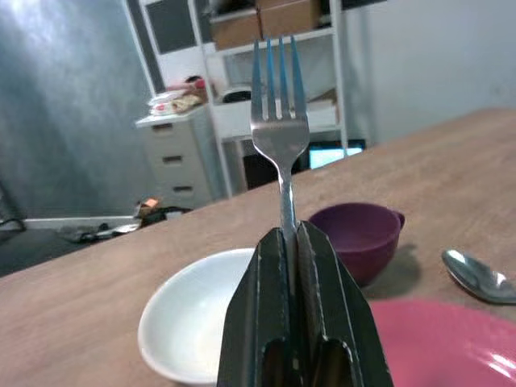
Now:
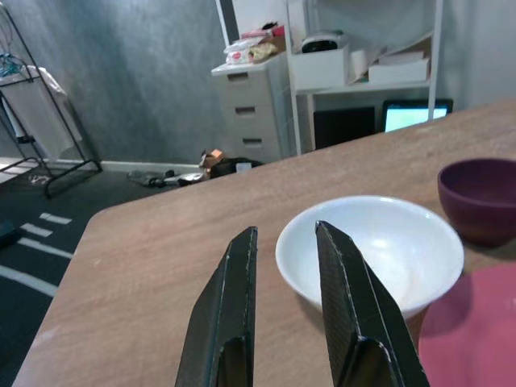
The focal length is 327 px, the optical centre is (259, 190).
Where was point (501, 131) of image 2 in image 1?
[383, 171]
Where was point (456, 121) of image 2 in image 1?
[348, 164]
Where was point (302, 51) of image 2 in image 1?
[223, 101]
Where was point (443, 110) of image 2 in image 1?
[358, 149]
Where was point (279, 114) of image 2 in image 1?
[206, 161]
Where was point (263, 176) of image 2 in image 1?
[169, 230]
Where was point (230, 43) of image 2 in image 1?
[156, 95]
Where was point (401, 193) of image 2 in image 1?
hidden
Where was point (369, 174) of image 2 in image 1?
[267, 221]
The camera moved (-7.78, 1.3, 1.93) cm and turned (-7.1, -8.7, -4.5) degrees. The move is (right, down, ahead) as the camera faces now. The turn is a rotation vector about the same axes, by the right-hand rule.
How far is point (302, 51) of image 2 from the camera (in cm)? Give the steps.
Same point in image 1: (223, 101)
Lens distortion: small
Corrected for the turn = (223, 101) rotated by (7.1, 8.7, 4.5) degrees = (281, 55)
Parallax in x = 281 − 302 = -21 px
Pixels from centre = 281 − 259 = 22 px
Depth = (focal length × move right − pixels from centre × move ahead) / parallax = (327 × (-7.78) − 22 × 1.93) / (-21) = (-2544.06 − 42.46) / (-21) = -2586.52 / (-21) = 123.2 cm
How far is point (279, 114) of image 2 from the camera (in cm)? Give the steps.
Same point in image 1: (206, 161)
Lens distortion: small
Corrected for the turn = (206, 161) rotated by (7.1, 8.7, 4.5) degrees = (260, 118)
Parallax in x = 260 − 279 = -19 px
Pixels from centre = 260 − 259 = 1 px
Depth = (focal length × move right − pixels from centre × move ahead) / parallax = (327 × (-7.78) − 1 × 1.93) / (-19) = (-2544.06 − 1.93) / (-19) = -2545.99 / (-19) = 134.0 cm
